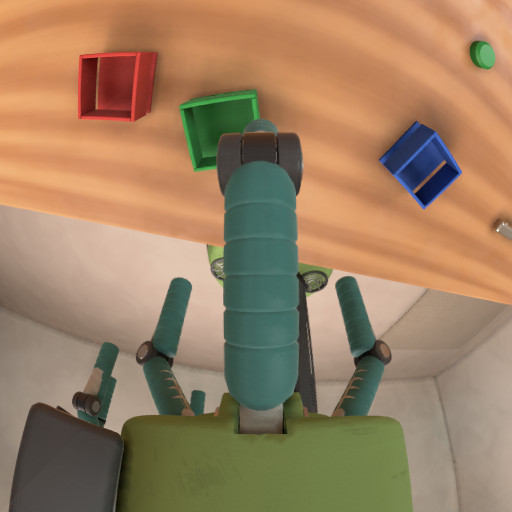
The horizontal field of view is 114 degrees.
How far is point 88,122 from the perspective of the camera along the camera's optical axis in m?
0.169

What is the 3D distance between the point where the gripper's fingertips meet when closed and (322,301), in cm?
150.3

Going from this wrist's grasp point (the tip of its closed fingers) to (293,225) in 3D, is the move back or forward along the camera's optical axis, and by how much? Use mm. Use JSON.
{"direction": "back", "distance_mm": 88}

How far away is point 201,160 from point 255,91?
6.6cm

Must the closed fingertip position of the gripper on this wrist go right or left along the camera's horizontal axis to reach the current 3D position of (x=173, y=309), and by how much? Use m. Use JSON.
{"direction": "left", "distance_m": 0.048}

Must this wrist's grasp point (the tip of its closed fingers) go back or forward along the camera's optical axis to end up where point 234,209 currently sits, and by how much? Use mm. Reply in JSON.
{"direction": "back", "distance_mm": 89}

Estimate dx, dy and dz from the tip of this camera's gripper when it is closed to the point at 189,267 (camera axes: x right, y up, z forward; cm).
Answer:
(-36.9, -6.9, 124.8)

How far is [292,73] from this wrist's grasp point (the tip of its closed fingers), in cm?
12.8

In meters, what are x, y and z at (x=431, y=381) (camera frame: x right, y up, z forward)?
(2.458, -1.757, 2.709)

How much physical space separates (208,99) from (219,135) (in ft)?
0.141

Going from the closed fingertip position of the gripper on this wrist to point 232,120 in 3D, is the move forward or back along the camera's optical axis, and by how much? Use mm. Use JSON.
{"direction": "forward", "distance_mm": 41}

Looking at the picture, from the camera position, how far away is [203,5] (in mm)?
114

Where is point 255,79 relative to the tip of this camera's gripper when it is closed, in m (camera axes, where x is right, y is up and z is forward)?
(-0.004, 0.121, 0.022)

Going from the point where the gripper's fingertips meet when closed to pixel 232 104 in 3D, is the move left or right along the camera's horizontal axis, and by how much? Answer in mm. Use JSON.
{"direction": "left", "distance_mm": 21}

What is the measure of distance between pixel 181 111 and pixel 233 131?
0.156ft

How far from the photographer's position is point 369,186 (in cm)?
20.9

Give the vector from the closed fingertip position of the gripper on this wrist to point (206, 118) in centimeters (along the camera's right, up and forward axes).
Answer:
(-4.1, 9.8, 4.0)

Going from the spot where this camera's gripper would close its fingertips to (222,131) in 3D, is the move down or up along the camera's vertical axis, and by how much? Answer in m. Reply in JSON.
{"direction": "up", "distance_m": 0.090}

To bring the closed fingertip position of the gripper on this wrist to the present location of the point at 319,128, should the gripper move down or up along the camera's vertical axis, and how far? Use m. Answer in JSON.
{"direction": "up", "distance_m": 0.093}

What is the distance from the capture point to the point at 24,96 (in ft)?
0.456
